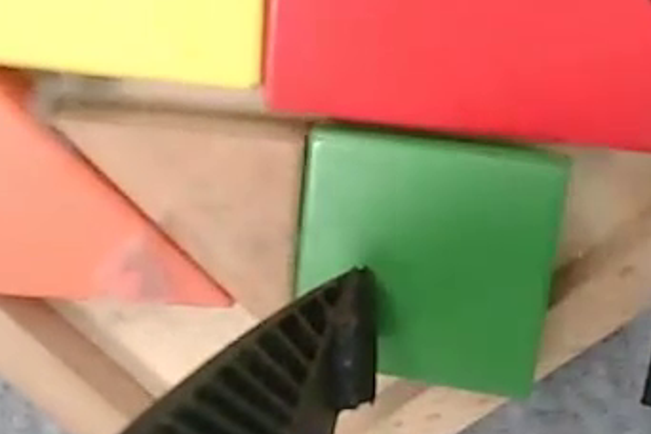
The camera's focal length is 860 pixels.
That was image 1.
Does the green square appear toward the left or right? right
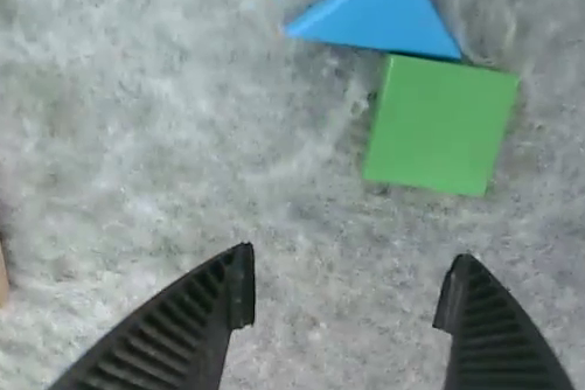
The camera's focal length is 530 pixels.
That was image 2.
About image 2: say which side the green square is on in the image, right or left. right
